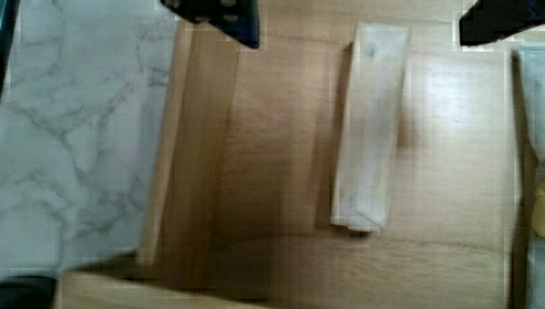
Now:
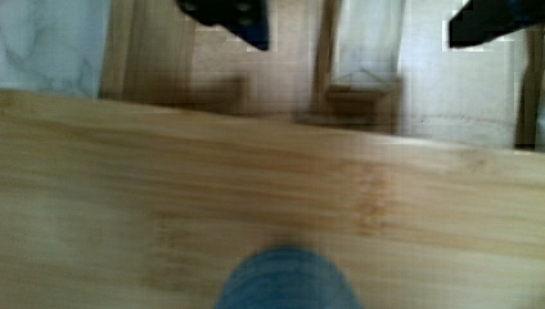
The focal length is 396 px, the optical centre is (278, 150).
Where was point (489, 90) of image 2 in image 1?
[484, 220]
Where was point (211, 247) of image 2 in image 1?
out of view
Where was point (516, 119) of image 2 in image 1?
[511, 245]
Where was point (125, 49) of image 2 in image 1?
[157, 227]
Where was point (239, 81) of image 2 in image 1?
[258, 206]
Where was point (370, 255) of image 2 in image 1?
out of view
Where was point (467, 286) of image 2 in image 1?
out of view
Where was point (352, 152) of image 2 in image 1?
out of view
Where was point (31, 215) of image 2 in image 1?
out of view
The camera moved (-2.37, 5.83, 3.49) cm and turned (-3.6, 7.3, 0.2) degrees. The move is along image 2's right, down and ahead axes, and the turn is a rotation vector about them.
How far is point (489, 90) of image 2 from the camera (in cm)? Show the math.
Match in image 1: (484, 220)
Lens distortion: small
Corrected for the turn = (484, 220) rotated by (3.6, -7.3, -0.2) degrees = (422, 191)
Parallax in y = 191 - 90 = 101 px
Pixels from centre = 191 - 150 = 41 px
Depth = (focal length · move down - pixels from centre · move ahead) / parallax = (396 · 5.83 - 41 · 3.49) / 101 = (2308.68 - 143.09) / 101 = 2165.59 / 101 = 21.4 cm
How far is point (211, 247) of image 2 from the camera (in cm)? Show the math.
Match in image 1: out of view, so can't triangulate
Depth by eye ≈ 11.7 cm
